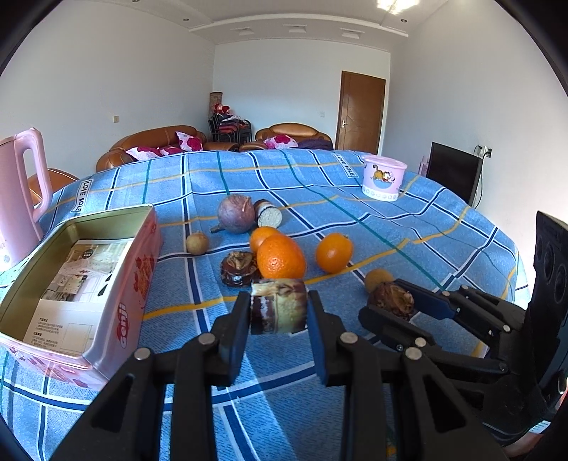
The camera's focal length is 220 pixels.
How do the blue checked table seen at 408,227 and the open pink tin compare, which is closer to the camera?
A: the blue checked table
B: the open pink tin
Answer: B
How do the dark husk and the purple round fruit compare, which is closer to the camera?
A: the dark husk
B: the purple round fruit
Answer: A
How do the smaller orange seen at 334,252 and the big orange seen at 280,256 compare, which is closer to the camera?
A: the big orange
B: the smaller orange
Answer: A
